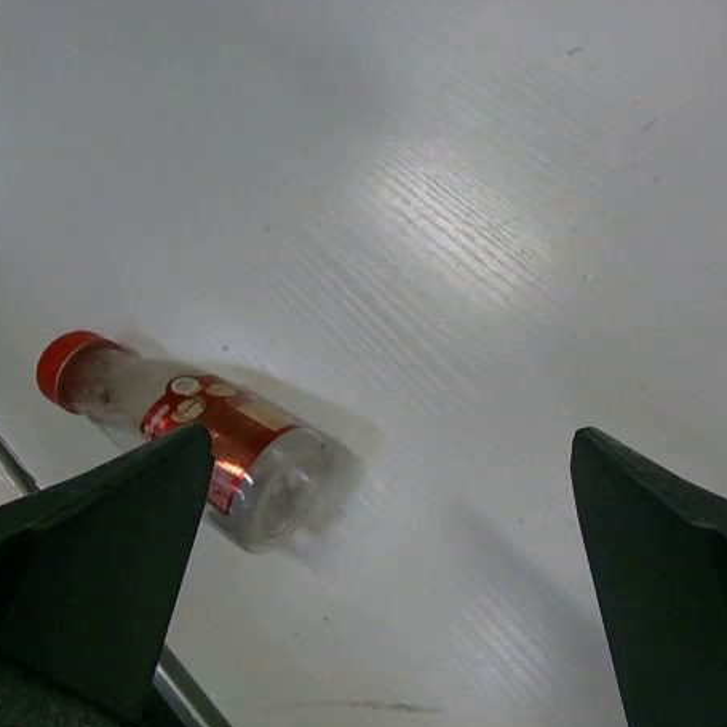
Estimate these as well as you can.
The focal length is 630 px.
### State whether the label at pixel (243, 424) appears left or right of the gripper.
left

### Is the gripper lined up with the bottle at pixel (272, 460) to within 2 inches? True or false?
false

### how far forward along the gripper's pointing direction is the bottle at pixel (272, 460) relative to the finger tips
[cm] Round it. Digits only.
5

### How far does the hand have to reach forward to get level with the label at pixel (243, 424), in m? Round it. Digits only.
0.06

